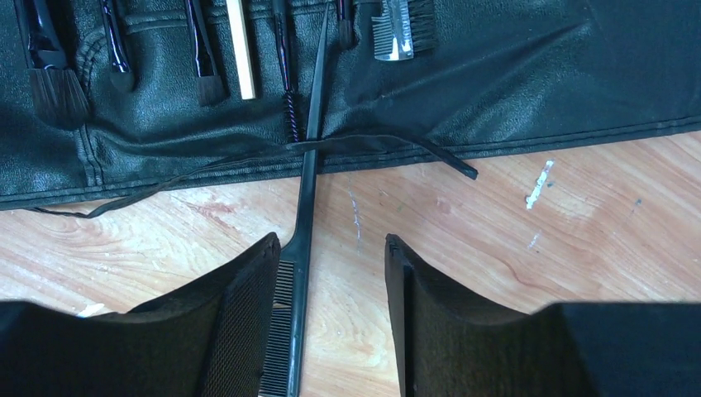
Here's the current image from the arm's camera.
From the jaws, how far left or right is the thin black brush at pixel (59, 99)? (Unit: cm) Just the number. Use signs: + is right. -11.5
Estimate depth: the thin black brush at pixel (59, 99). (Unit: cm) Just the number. 14.8
